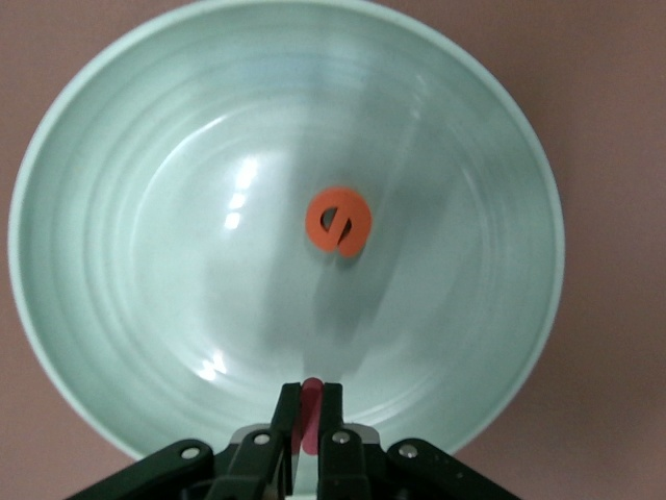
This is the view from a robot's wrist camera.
Along the viewing direction, how far away is the surface at 85,141? 0.13 metres
Along the viewing direction, how far away is the surface at 223,278? 0.16 metres
Along the viewing direction, how far away is the surface at 366,198? 0.16 metres
